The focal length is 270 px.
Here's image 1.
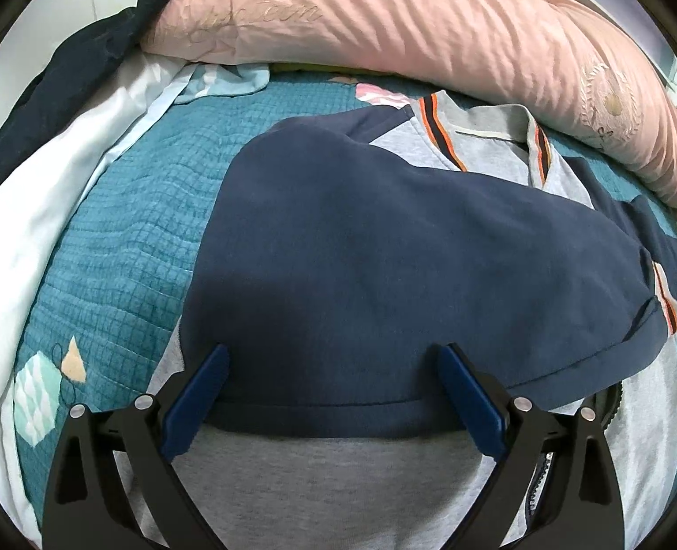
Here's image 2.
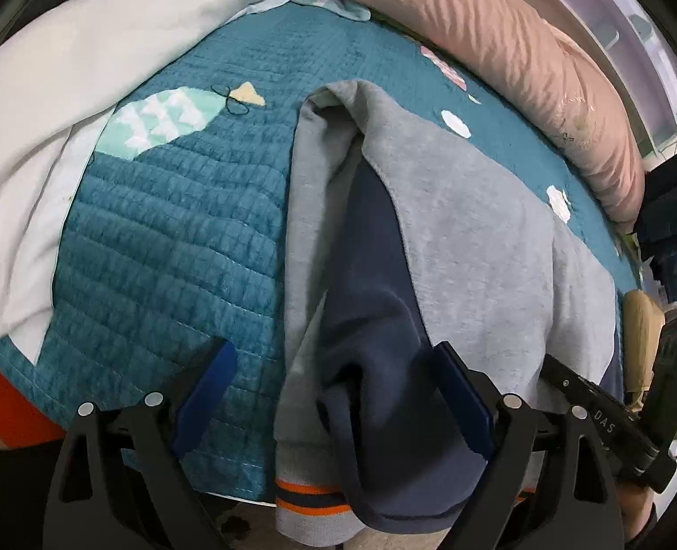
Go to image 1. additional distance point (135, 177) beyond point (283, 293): 2.2in.
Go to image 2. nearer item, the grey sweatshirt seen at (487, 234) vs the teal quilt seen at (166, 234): The teal quilt.
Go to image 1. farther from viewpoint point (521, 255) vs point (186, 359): Point (521, 255).
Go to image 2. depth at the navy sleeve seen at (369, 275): 4.3in.
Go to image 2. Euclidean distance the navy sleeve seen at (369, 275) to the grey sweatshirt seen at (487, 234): 3.2in.
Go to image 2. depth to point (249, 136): 5.9in.
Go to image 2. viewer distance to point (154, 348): 3.7in.
